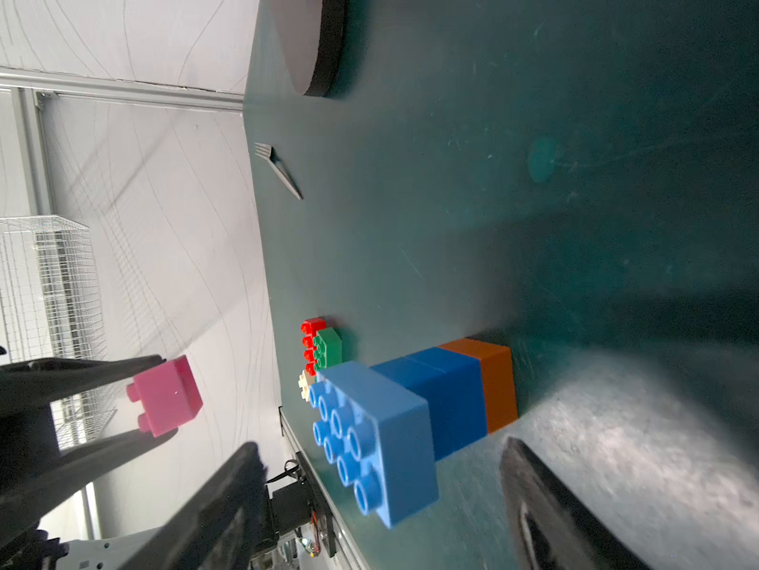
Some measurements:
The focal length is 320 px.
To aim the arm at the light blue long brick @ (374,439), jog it 1mm to the right and 7mm up.
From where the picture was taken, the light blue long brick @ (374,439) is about 94mm away.
